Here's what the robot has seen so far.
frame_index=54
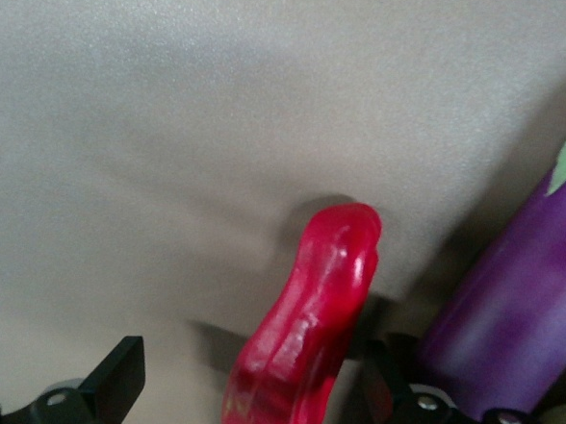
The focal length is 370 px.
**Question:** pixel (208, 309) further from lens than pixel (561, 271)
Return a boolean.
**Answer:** true

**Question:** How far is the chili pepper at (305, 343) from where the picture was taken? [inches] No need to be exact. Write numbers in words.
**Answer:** five inches

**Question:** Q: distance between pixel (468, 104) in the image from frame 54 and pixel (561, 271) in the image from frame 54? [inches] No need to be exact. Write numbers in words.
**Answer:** two inches

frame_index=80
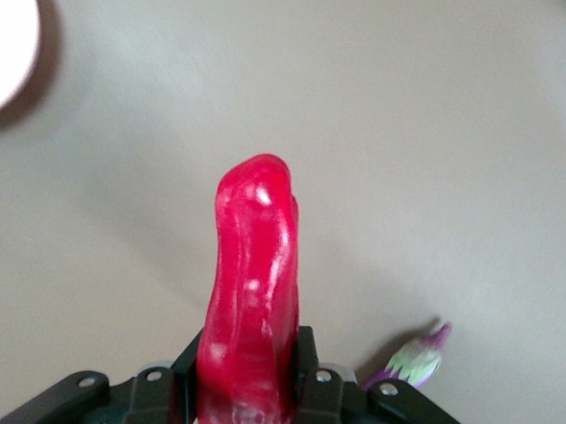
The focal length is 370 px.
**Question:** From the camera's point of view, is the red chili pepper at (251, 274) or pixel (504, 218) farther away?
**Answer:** pixel (504, 218)

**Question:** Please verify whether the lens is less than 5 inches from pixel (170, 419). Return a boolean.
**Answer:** true

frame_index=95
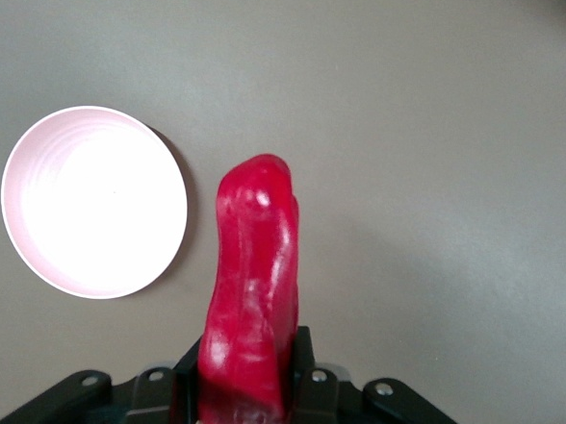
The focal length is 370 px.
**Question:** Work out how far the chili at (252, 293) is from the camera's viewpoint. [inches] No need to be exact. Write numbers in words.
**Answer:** four inches

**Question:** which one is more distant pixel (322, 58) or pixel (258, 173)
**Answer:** pixel (322, 58)

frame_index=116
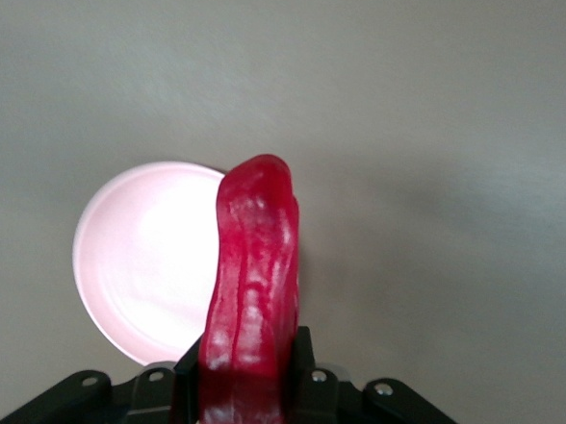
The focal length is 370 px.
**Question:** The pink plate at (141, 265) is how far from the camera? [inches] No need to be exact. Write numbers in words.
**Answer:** fourteen inches

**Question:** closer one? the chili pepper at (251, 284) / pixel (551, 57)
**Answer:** the chili pepper at (251, 284)

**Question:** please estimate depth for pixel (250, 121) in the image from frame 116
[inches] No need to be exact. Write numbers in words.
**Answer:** thirteen inches

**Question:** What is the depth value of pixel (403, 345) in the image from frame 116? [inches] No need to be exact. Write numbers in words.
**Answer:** fourteen inches

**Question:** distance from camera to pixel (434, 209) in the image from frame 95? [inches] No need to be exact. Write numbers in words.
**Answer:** fifteen inches

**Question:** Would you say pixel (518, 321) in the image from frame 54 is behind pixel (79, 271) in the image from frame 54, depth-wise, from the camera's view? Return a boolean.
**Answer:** false

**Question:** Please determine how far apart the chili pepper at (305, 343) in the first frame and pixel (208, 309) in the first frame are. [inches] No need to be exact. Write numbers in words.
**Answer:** two inches

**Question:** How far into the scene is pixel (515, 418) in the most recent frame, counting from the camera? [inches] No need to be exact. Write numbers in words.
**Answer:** fourteen inches

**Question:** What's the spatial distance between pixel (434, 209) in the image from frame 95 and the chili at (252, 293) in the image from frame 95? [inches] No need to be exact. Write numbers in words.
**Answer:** twelve inches

